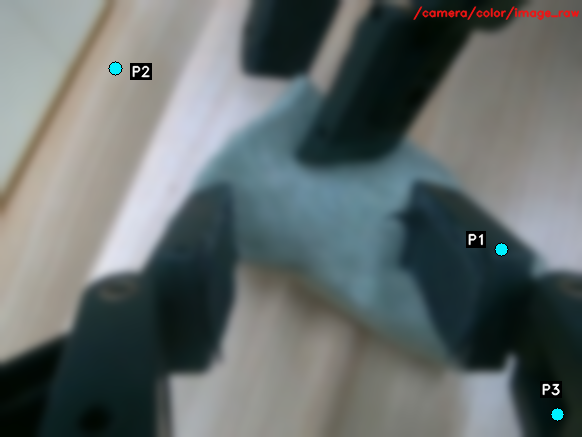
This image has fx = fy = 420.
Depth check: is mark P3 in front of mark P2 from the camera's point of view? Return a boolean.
true
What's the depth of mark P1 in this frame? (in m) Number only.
0.074
